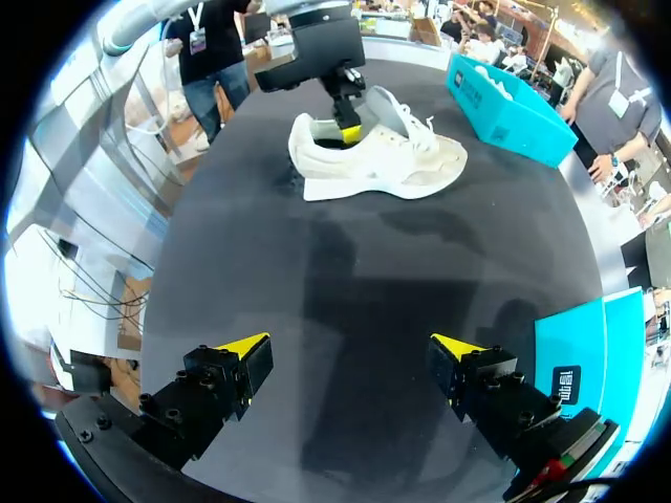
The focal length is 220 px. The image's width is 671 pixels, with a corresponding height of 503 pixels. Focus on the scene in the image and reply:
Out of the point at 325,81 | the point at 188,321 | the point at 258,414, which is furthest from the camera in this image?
the point at 188,321

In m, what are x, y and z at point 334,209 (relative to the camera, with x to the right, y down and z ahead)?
(-0.023, -0.072, 0.321)

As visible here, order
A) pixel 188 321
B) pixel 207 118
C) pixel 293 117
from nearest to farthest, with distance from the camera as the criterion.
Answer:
pixel 188 321 < pixel 293 117 < pixel 207 118

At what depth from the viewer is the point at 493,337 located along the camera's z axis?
246 millimetres

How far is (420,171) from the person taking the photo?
0.302 m

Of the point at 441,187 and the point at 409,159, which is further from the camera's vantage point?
the point at 441,187

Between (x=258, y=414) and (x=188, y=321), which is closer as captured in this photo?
(x=258, y=414)

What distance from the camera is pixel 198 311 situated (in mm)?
257

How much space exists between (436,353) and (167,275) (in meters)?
0.396

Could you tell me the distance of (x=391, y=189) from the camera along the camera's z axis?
31.8cm

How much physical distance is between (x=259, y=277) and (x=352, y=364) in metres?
0.165

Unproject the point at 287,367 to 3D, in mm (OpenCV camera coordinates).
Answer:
(-76, 132, 236)

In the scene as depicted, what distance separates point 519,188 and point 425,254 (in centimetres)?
30.3

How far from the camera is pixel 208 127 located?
928mm

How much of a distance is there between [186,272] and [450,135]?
1.921ft

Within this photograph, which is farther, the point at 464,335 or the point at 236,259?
the point at 236,259

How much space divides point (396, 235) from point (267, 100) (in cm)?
53.8

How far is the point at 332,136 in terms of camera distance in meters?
0.302

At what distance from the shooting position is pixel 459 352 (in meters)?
0.084

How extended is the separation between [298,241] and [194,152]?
1.889 metres

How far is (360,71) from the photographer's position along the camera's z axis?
557 mm

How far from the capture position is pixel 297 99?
18.37 inches

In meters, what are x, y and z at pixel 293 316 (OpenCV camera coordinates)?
(-0.071, 0.073, 0.260)
